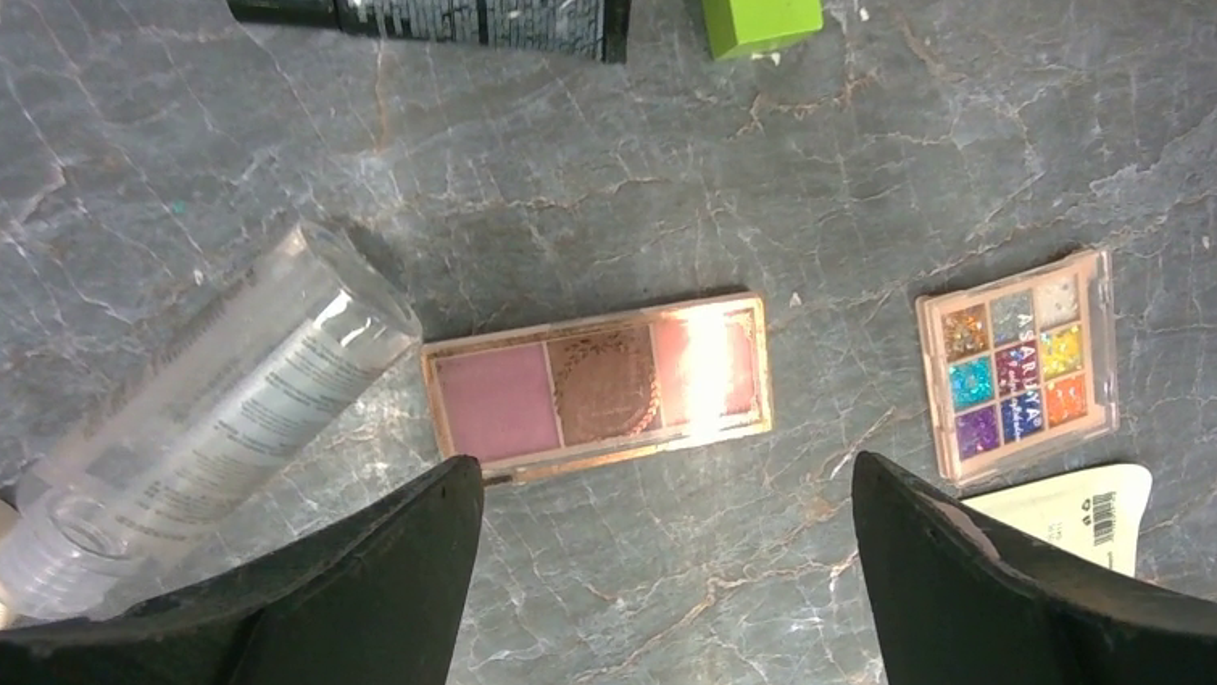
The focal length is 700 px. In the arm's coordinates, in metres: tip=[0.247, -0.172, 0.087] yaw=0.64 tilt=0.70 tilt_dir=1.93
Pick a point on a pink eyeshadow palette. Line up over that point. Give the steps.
Pink eyeshadow palette: at (600, 386)
Spot straight below the gripper: (614, 396)
Offset right in the picture ~ -0.004 m
Offset up in the picture ~ 0.003 m
Picture right, in the arm's axes = (cos(yaw), sin(yaw)) = (cos(0.64), sin(0.64)) = (0.802, 0.597)
Picture up, in the arm's axes = (-sin(yaw), cos(yaw)) = (-0.597, 0.802)
Move = offset right * picture right + offset up * picture up = -0.004 * (0.802, 0.597) + 0.003 * (-0.597, 0.802) = (-0.005, 0.000) m
Target = tip + move = (0.247, -0.172) + (-0.005, 0.000) = (0.242, -0.172) m
Length of the move = sqrt((-0.005)**2 + 0.000**2) = 0.005 m
Lined up to begin with (within 0.02 m)? 0.005 < 0.02, so yes
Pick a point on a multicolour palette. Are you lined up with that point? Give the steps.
Multicolour palette: at (1019, 365)
Spot straight below the gripper: (614, 396)
Offset right in the picture ~ 0.148 m
Offset up in the picture ~ 0.002 m
Picture right, in the arm's axes = (cos(yaw), sin(yaw)) = (cos(0.64), sin(0.64)) = (0.802, 0.597)
Picture up, in the arm's axes = (-sin(yaw), cos(yaw)) = (-0.597, 0.802)
Move = offset right * picture right + offset up * picture up = 0.148 * (0.802, 0.597) + 0.002 * (-0.597, 0.802) = (0.118, 0.090) m
Target = tip + move = (0.247, -0.172) + (0.118, 0.090) = (0.365, -0.082) m
Length of the move = sqrt(0.118**2 + 0.090**2) = 0.148 m
Lined up (within 0.02 m)? 0.148 >= 0.02, so no
